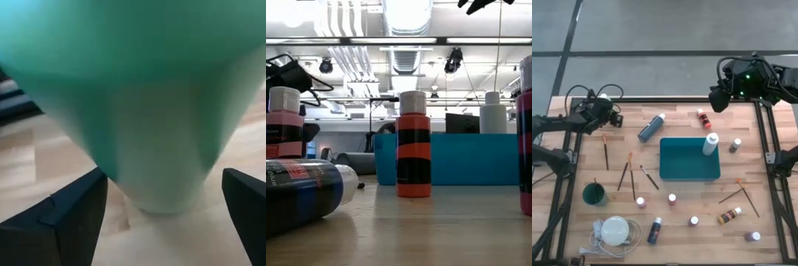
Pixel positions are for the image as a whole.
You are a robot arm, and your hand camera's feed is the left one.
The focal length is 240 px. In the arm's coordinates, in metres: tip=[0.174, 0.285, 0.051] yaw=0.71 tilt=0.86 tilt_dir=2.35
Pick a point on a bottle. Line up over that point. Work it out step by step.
Bottle: pixel (149, 96)
Where the gripper would land: (166, 176)
Offset right in the image: about -0.003 m
Offset up in the image: about -0.014 m (measured parallel to the ground, though from here the point appears above the landing spot)
Image right, in the arm's axes = (cos(yaw), sin(yaw)) = (cos(0.71), sin(0.71)) = (0.758, 0.652)
Image up, in the arm's axes = (-sin(yaw), cos(yaw)) = (-0.652, 0.758)
Move = offset right * image right + offset up * image up = -0.003 * (0.758, 0.652) + (-0.014) * (-0.652, 0.758) = (0.007, -0.013) m
Goal = tip + move = (0.174, 0.285) + (0.007, -0.013) = (0.181, 0.272) m
Length of the move = sqrt(0.007^2 + (-0.013)^2) = 0.015 m
Lined up to begin with (within 0.02 m)? 0.015 < 0.02, so yes
